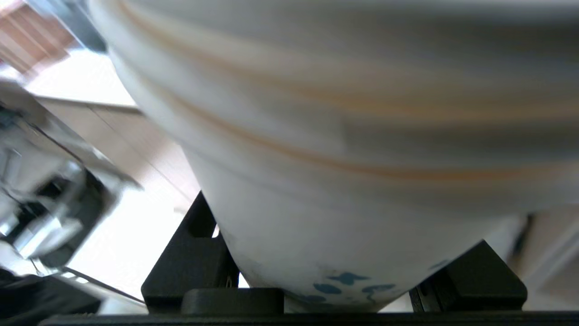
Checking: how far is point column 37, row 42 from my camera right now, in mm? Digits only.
1126
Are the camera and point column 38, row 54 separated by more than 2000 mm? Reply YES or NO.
NO
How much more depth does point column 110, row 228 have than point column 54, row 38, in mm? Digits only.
571
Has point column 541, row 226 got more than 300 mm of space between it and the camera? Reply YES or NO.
YES
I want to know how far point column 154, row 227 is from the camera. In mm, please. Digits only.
1661
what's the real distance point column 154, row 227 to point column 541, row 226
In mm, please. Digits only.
1677
